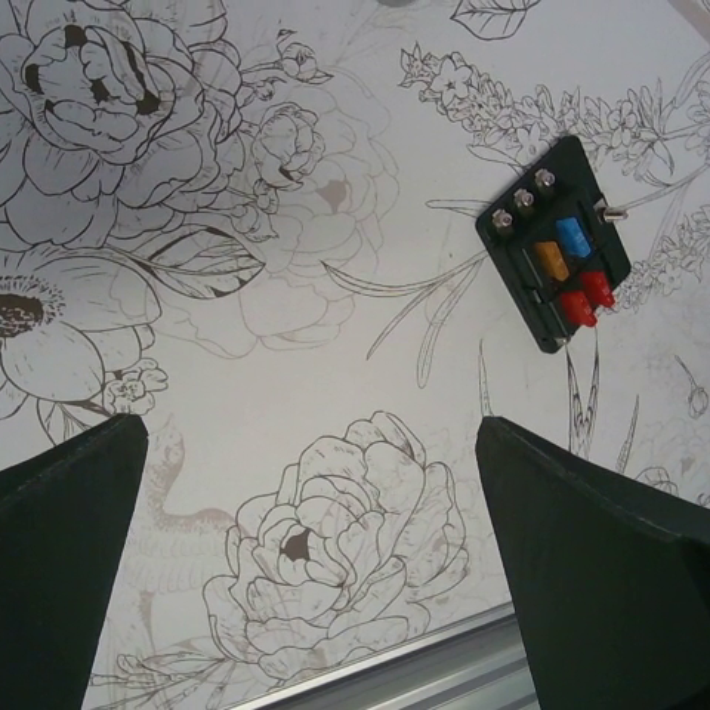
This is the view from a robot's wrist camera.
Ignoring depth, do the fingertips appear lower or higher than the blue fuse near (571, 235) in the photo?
Lower
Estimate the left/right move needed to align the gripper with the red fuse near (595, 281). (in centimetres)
Right by 13.6 centimetres
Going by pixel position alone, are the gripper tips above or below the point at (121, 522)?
Above
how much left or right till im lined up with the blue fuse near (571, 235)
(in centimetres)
Right by 12.0 centimetres
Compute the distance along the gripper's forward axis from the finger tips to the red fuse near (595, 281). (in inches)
About 4.5 inches
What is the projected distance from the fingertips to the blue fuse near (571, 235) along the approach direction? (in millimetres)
About 123 millimetres
